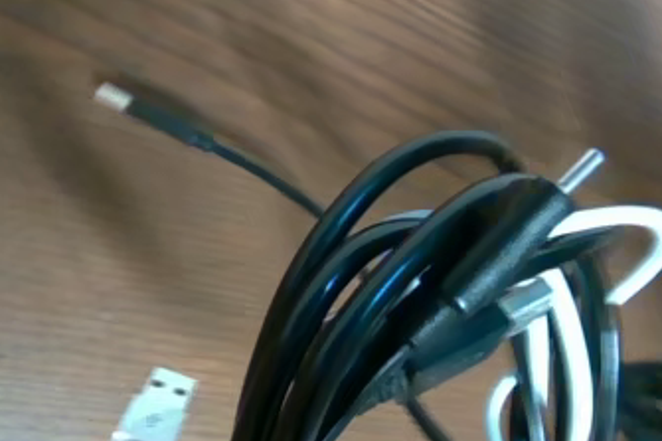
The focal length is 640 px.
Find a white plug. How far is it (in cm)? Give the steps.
Position in the image: (151, 424)
Edge pixels: (129, 405), (181, 423)
Size in pixels = sqrt((181 - 129)^2 + (423 - 405)^2) = 55 px
Actual size: about 2.3 cm
Depth = focal length * actual size / size in pixels = 640 * 2.3 / 55 = 26.8 cm
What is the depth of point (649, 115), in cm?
40.5
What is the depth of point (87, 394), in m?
0.24
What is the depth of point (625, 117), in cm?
39.4
